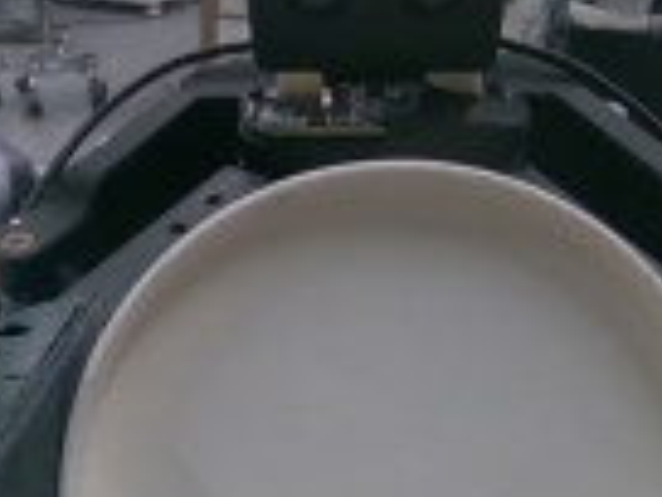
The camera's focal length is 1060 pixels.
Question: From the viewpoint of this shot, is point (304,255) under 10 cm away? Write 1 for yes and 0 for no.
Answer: 1

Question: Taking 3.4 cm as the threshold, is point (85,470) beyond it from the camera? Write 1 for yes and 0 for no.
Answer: 1

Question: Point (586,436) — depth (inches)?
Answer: Depth: 3.1 in.

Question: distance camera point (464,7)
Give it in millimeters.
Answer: Estimated at 176 mm.

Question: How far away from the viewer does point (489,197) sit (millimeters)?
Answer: Depth: 79 mm.

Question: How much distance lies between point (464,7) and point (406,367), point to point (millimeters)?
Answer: Close to 110 mm.

